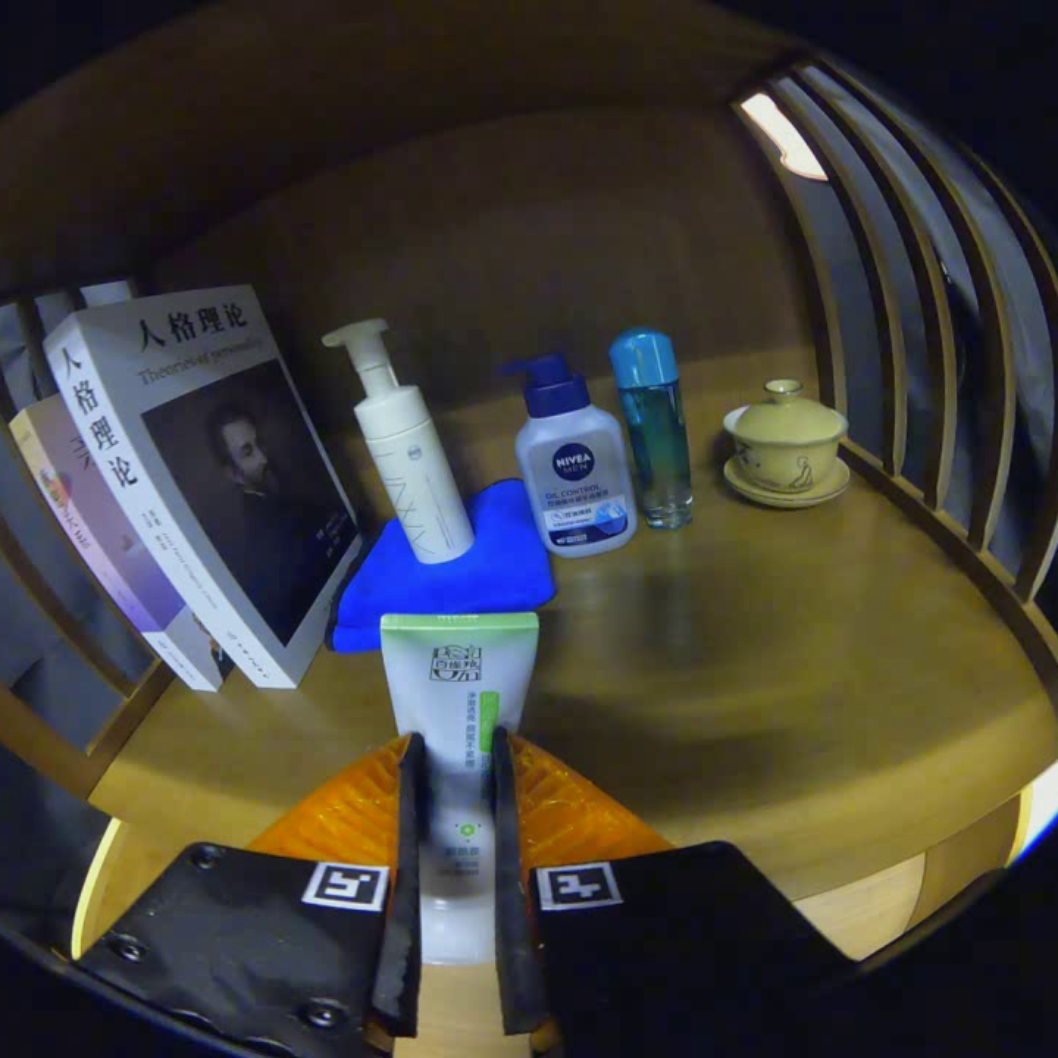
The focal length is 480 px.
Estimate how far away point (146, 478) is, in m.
0.189
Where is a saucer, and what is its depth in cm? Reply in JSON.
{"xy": [810, 497], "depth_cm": 24.3}
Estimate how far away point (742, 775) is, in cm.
13.9
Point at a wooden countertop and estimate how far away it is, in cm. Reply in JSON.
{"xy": [779, 707], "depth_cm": 15.7}
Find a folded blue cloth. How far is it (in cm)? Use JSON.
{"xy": [441, 581], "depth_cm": 27.3}
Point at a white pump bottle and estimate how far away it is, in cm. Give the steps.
Position in the image: (410, 450)
Opposite edges: (369, 455), (434, 428)
Apparent size = sqrt((434 - 369)**2 + (455 - 428)**2) = 70 px
Physical size ~ 4.3 cm
Distance from the camera = focal length * physical size / apparent size = 480 * 4.3 / 70 = 29.5 cm
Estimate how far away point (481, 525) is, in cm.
33.1
